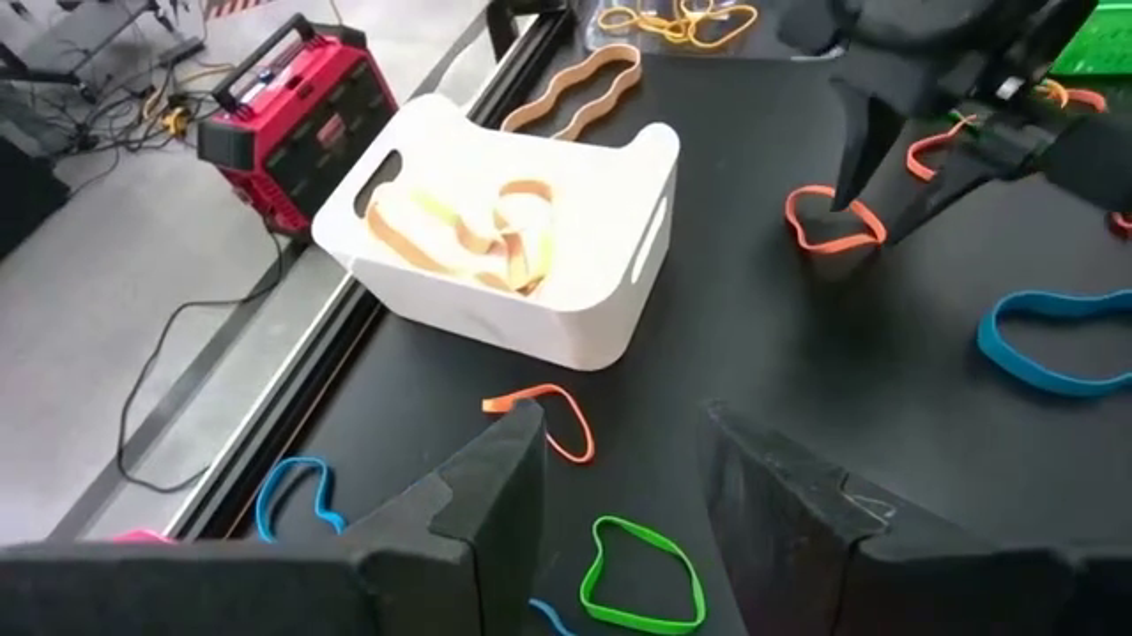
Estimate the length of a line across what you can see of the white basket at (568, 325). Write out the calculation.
True size: about 14.0 cm
Opposite edges: (460, 335), (520, 135)
Apparent size = sqrt((520 - 460)^2 + (335 - 135)^2) = 209 px
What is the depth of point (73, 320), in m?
1.704
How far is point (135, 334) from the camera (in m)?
1.629
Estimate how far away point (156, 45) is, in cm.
252.1
